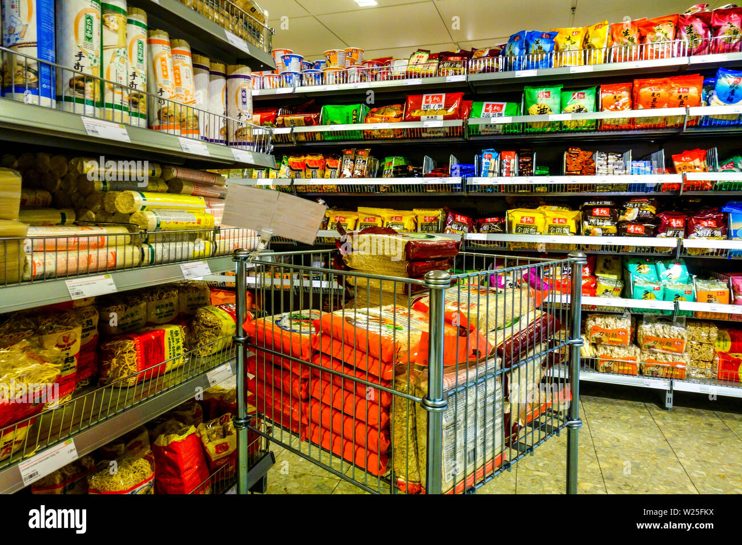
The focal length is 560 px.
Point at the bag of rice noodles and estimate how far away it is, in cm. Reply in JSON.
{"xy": [141, 354], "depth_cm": 112.3}
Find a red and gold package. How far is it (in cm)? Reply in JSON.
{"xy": [433, 106], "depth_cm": 228.3}
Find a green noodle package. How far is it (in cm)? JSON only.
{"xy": [542, 106], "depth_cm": 215.0}
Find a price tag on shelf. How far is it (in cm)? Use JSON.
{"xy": [47, 461], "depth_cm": 89.2}
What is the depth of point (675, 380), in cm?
203.4
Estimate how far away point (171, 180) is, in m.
1.246
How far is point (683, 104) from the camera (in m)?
1.980
